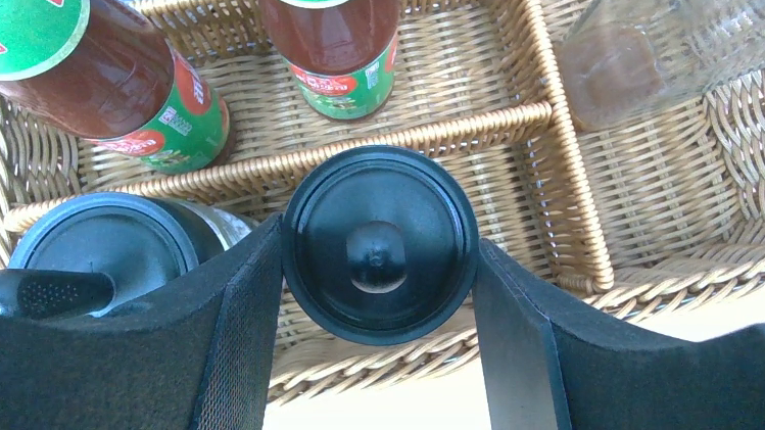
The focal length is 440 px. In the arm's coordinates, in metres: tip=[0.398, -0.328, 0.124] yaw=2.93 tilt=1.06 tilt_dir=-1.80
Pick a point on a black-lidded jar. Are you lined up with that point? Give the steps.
Black-lidded jar: at (379, 242)
Going straight down, the gripper lands at: (390, 244)
Error right in the picture ≈ -0.004 m
Error up in the picture ≈ -0.002 m
Picture right, in the arm's axes = (cos(yaw), sin(yaw)) = (cos(2.93), sin(2.93)) = (-0.978, 0.210)
Picture up, in the arm's axes = (-sin(yaw), cos(yaw)) = (-0.210, -0.978)
Move = error right · picture right + error up · picture up = -0.004 · (-0.978, 0.210) + (-0.002) · (-0.210, -0.978) = (0.004, 0.001) m
Target = tip + move = (0.398, -0.328) + (0.004, 0.001) = (0.402, -0.327) m
Distance to move = √(0.004² + 0.001²) = 0.004 m
Lined up (within 0.02 m)? 0.004 < 0.02, so yes
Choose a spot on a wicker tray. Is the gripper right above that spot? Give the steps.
Wicker tray: at (658, 278)
Going straight down, the gripper lands at: (390, 244)
Error right in the picture ≈ 0.127 m
Error up in the picture ≈ -0.010 m
Picture right, in the arm's axes = (cos(yaw), sin(yaw)) = (cos(2.93), sin(2.93)) = (-0.978, 0.210)
Picture up, in the arm's axes = (-sin(yaw), cos(yaw)) = (-0.210, -0.978)
Move = error right · picture right + error up · picture up = 0.127 · (-0.978, 0.210) + (-0.010) · (-0.210, -0.978) = (-0.122, 0.036) m
Target = tip + move = (0.398, -0.328) + (-0.122, 0.036) = (0.276, -0.292) m
Distance to move = √((-0.122)² + 0.036²) = 0.127 m
Lined up (within 0.02 m)? 0.127 ≥ 0.02, so no
